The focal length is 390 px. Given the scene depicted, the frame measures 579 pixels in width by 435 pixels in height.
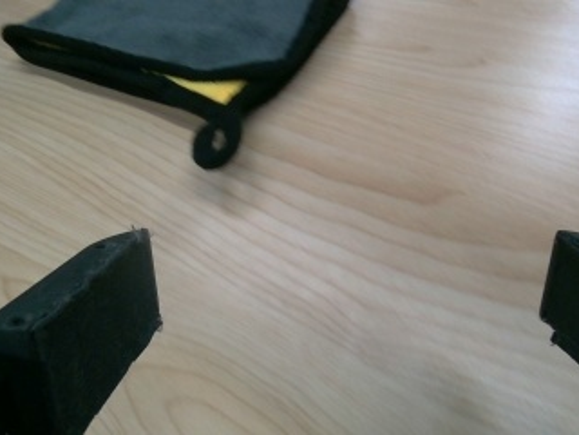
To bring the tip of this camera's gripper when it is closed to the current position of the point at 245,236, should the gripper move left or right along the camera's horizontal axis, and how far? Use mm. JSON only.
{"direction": "left", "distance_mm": 35}

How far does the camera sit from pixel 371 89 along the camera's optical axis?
21.6cm

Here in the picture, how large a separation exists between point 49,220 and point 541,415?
0.712ft

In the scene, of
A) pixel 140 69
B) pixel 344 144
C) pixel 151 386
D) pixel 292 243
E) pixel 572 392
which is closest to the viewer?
pixel 572 392

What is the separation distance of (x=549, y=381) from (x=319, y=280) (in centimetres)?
8.5

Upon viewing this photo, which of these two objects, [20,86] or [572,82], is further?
[20,86]

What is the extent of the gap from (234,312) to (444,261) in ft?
0.278

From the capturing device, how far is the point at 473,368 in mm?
129

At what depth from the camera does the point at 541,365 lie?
0.413 ft

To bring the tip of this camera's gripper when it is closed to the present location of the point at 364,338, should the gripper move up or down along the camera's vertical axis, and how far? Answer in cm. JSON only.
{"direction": "down", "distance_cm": 3.7}

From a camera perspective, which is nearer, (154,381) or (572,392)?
(572,392)

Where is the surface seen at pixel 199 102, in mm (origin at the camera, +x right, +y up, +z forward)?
(-46, 60, 207)

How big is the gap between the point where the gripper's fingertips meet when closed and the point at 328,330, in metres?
0.048

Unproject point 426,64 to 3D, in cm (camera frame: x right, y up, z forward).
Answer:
(7.9, 8.9, 22.2)

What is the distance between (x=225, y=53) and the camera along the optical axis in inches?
9.64

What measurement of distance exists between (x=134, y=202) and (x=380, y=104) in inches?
5.30

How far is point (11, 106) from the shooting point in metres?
0.253

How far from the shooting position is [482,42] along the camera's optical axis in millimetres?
226

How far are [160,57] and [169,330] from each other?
17.5cm

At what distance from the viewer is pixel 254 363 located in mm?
142

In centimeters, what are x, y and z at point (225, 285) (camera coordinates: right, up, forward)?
(-2.6, -2.7, 16.1)

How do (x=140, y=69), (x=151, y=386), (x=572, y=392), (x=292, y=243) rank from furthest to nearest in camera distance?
1. (x=140, y=69)
2. (x=292, y=243)
3. (x=151, y=386)
4. (x=572, y=392)

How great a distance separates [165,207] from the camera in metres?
0.189

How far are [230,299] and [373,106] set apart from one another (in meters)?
0.126

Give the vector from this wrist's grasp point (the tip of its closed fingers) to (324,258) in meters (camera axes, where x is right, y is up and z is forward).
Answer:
(-0.002, -0.010, 0.050)

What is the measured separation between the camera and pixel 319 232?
6.63 inches

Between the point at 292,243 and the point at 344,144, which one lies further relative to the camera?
the point at 344,144
